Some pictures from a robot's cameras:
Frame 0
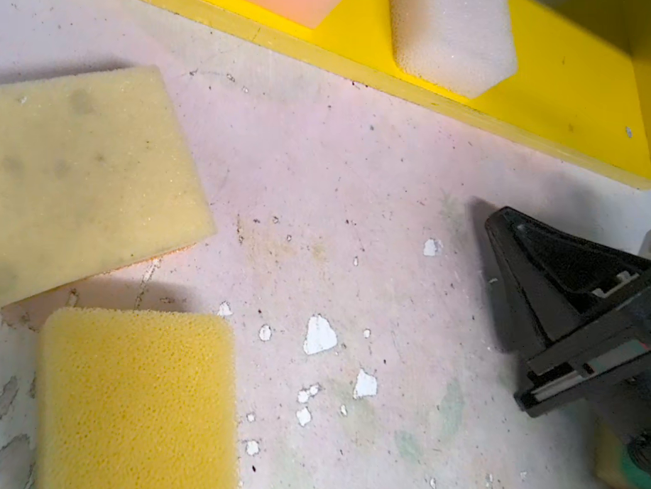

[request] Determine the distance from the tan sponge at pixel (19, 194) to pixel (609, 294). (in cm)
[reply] 27.5
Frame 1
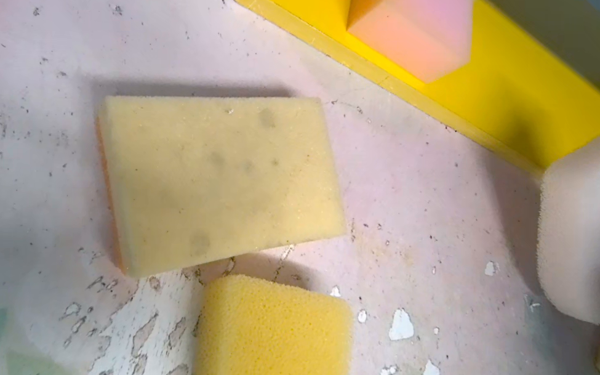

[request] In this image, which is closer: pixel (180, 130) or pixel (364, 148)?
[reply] pixel (180, 130)
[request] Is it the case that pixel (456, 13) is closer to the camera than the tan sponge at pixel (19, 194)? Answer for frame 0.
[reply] No
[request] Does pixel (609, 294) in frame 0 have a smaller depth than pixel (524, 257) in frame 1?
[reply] Yes
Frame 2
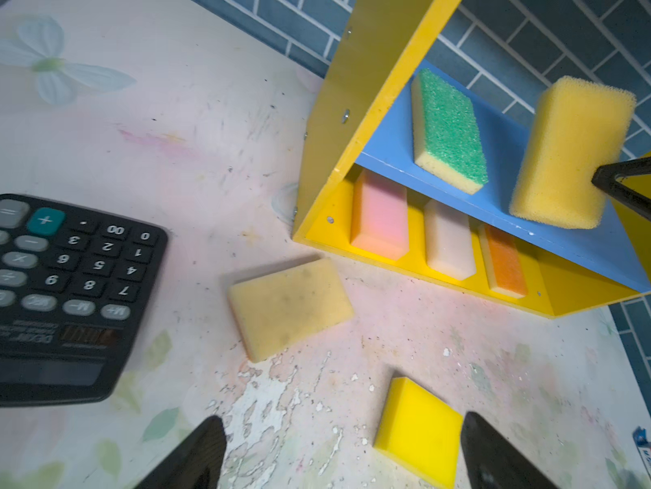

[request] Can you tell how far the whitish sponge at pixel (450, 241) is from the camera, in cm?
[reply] 38.8
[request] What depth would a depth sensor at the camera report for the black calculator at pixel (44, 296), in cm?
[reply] 20.3
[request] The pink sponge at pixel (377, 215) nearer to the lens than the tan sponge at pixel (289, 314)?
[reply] No
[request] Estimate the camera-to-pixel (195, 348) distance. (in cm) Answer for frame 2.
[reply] 24.3
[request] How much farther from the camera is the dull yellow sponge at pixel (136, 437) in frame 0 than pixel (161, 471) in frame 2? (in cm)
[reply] 7.6
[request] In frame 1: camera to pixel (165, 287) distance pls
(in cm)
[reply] 17.8
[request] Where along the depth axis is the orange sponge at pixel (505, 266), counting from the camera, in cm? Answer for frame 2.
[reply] 43.6
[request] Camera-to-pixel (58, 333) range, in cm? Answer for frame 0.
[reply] 13.7
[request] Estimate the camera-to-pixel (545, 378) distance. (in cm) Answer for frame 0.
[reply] 30.3
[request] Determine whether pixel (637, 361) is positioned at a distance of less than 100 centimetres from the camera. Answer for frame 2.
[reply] Yes
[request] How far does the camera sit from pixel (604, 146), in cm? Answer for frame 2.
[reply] 22.6
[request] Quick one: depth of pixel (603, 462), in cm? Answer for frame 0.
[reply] 36.0
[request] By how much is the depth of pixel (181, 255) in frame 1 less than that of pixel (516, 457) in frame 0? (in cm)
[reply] 14.9
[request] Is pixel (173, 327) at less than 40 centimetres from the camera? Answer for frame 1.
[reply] Yes
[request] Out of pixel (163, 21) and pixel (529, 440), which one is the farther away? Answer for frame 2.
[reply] pixel (163, 21)
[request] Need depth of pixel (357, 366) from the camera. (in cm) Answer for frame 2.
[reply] 29.7
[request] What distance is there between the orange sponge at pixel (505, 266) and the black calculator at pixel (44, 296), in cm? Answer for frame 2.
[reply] 54.9
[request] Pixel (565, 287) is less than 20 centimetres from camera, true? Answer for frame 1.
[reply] No
